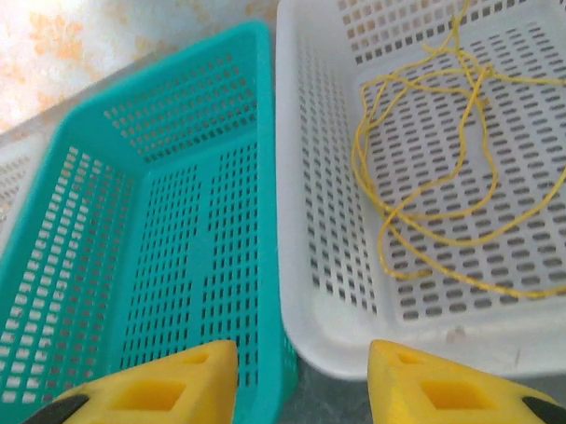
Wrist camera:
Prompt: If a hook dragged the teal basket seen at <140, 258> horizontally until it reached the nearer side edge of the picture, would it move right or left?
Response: Left.

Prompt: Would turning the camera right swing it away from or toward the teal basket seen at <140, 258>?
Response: Away from.

